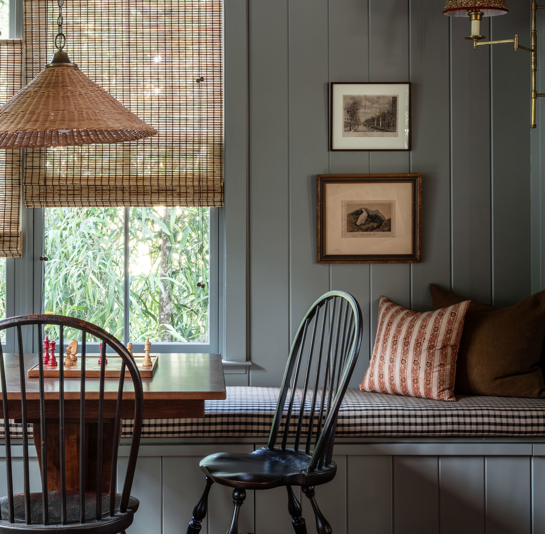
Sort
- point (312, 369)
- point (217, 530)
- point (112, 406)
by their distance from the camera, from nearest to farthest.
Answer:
point (112, 406), point (217, 530), point (312, 369)

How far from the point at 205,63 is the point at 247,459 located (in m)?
1.87

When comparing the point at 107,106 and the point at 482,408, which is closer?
the point at 107,106

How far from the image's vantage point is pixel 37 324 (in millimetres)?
1702

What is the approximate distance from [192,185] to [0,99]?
972 mm

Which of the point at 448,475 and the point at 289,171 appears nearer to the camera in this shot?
the point at 448,475

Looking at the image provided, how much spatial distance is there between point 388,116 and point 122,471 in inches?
75.8

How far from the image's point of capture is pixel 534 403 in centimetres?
282

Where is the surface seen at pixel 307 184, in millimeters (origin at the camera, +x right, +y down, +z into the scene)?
(158, -375, 3208)

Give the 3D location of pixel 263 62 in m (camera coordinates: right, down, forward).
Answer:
(-0.04, -0.93, 3.21)

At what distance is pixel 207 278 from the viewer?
10.8ft

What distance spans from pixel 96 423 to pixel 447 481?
1.42 meters

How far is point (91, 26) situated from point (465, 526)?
2.68m

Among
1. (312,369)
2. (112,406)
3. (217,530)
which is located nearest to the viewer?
(112,406)

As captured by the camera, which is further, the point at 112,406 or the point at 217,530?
the point at 217,530

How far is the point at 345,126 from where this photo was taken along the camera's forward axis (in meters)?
3.21

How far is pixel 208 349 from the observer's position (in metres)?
3.28

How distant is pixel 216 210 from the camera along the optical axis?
10.8ft

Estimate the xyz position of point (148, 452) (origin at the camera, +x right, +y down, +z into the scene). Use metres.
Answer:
(-0.48, 0.71, 2.65)

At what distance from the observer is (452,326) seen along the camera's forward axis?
291 cm

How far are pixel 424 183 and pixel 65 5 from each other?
1.84 metres

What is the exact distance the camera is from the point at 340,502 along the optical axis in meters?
2.70

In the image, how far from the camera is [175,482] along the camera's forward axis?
266 cm
